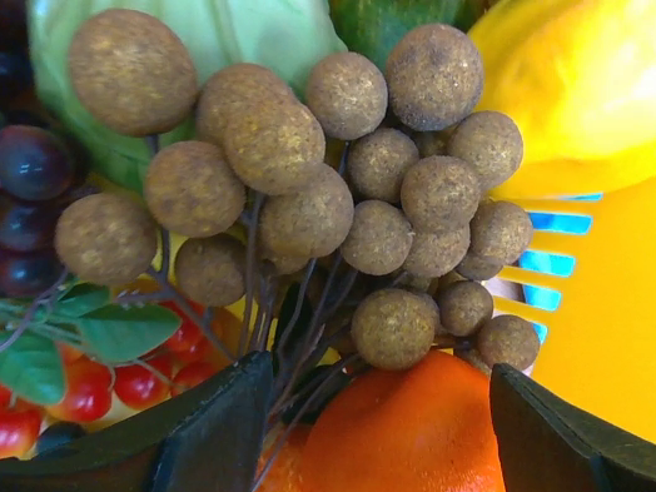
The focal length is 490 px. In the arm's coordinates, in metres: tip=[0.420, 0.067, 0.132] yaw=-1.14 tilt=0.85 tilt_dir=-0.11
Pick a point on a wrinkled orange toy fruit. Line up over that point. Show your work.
Wrinkled orange toy fruit: at (402, 481)
Going straight down, the gripper lands at: (364, 358)
Offset right in the picture ≈ -0.001 m
Offset up in the picture ≈ -0.029 m
Picture right, in the arm's axes = (cos(yaw), sin(yaw)) = (cos(-1.14), sin(-1.14)) = (0.418, -0.909)
Picture up, in the arm's axes = (-sin(yaw), cos(yaw)) = (0.909, 0.418)
Move = offset right × picture right + offset up × picture up = -0.001 × (0.418, -0.909) + (-0.029) × (0.909, 0.418) = (-0.027, -0.011) m
New position = tip + move = (0.420, 0.067) + (-0.027, -0.011) = (0.393, 0.056) m
Distance to move = √((-0.027)² + (-0.011)²) = 0.029 m
Lined up already (within 0.02 m)? 0.029 ≥ 0.02, so no
